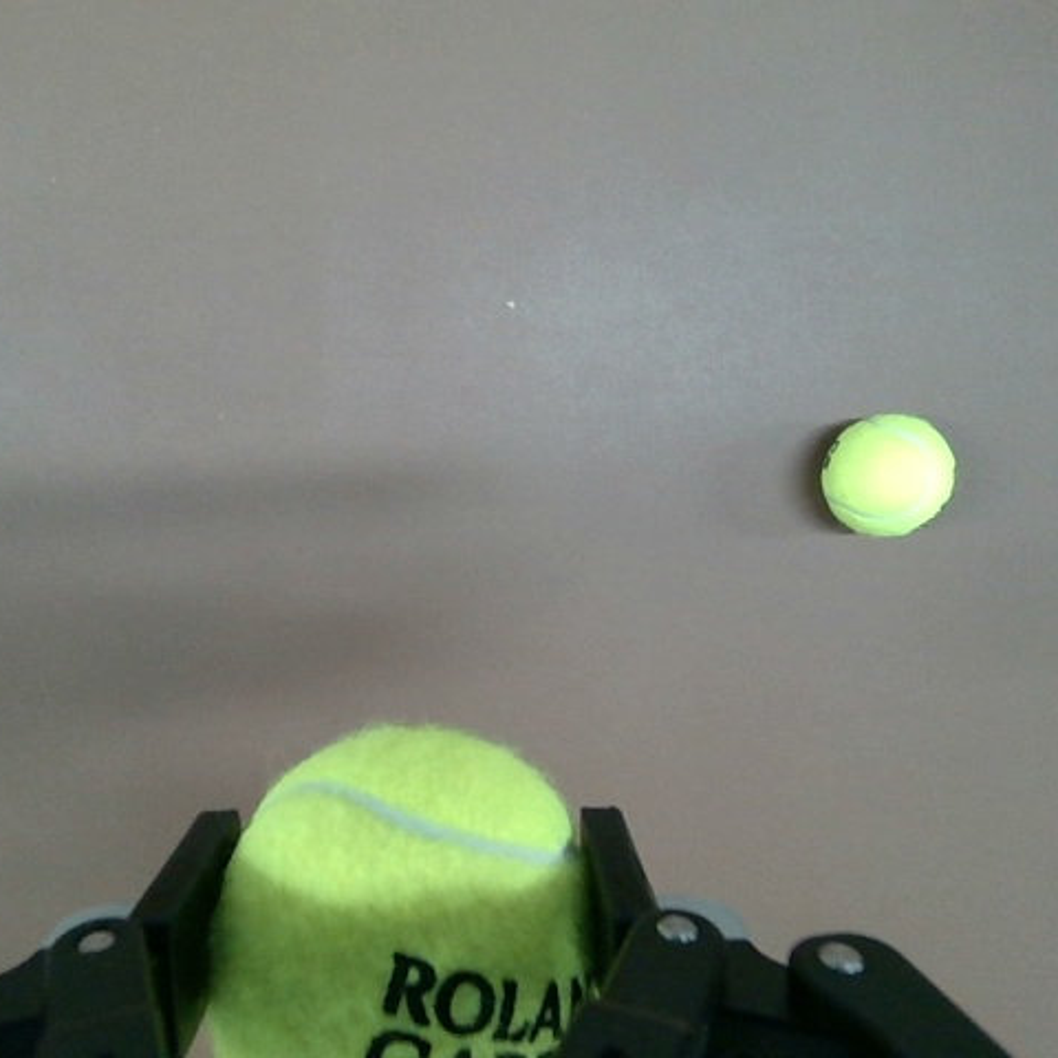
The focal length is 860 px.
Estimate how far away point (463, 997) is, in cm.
12.2
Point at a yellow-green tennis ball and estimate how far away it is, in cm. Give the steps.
Pixel: (889, 468)
Edges: (888, 415), (888, 536)
Span in pixels = 536 - 415 = 121 px
Physical span ≈ 6.5 cm
Depth = focal length · physical span / span in pixels = 860 · 6.5 / 121 = 46.2 cm
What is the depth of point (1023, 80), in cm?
46.3
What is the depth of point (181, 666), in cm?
53.0
